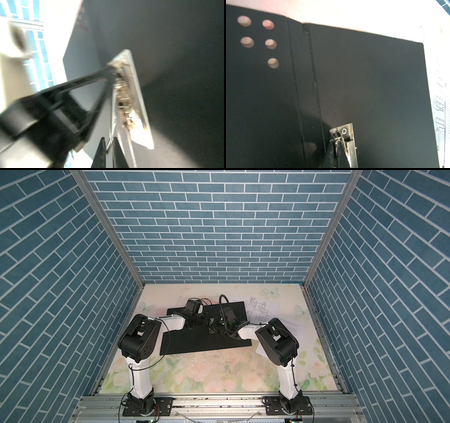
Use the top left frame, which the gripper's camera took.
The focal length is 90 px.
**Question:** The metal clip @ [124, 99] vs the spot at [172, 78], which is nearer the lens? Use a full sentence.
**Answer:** Of the metal clip @ [124, 99] and the spot at [172, 78], the camera is closer to the spot at [172, 78].

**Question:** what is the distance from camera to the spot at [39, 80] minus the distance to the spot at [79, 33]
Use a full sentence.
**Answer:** The depth of the spot at [39, 80] exceeds that of the spot at [79, 33] by 299mm.

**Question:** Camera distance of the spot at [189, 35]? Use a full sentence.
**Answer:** The range from the camera to the spot at [189, 35] is 65mm.

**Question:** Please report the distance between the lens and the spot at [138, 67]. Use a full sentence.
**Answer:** The distance between the camera and the spot at [138, 67] comes out to 97mm.

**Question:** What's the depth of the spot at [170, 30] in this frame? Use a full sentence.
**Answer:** The spot at [170, 30] appears at a camera distance of 73mm.

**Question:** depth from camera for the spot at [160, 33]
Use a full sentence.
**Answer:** Measured from the camera, the spot at [160, 33] is 77mm away.

